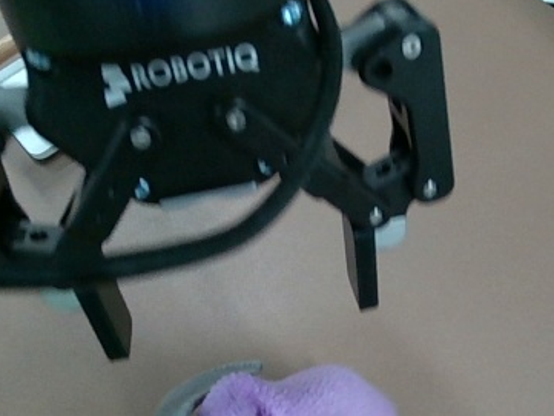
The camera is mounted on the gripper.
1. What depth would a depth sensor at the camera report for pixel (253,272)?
roughly 18.8 in
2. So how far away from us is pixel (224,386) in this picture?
roughly 6.2 in
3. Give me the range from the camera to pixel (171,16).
roughly 5.1 in
